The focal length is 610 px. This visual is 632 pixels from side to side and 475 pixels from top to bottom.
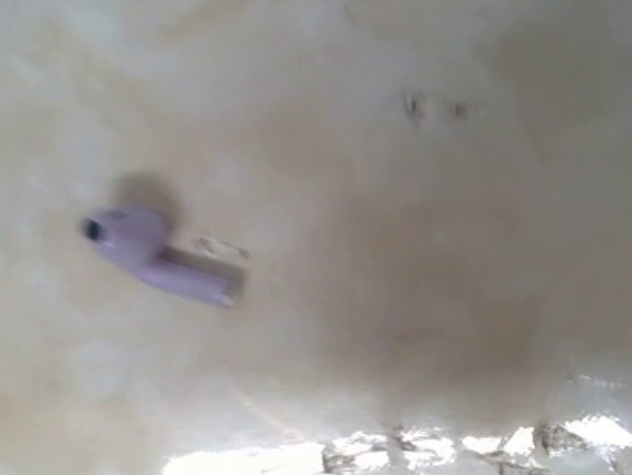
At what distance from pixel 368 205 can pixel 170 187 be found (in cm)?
4.2

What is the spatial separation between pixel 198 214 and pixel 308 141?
0.092ft

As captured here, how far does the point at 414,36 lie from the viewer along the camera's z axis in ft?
0.383

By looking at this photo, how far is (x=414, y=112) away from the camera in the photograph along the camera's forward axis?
0.388ft

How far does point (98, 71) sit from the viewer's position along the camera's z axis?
0.131 meters

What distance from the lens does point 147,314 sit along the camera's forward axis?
135mm

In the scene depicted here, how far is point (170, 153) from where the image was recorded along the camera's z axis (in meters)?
0.130

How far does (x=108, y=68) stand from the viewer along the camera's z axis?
130 mm

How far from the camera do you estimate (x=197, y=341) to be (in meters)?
0.134

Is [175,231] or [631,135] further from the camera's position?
[175,231]

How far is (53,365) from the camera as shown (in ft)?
0.466

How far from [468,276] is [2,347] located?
10.9 centimetres

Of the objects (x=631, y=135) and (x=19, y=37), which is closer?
(x=631, y=135)

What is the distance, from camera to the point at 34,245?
139mm

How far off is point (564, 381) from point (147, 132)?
0.327 ft

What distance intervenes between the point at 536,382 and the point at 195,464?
0.078 meters

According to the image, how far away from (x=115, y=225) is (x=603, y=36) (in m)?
0.097

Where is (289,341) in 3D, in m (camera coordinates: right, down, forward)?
(-0.006, 0.022, 0.129)

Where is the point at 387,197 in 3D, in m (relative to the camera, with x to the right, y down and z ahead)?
(0.014, -0.008, 0.121)

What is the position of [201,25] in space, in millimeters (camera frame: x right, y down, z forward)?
(-23, -42, 125)
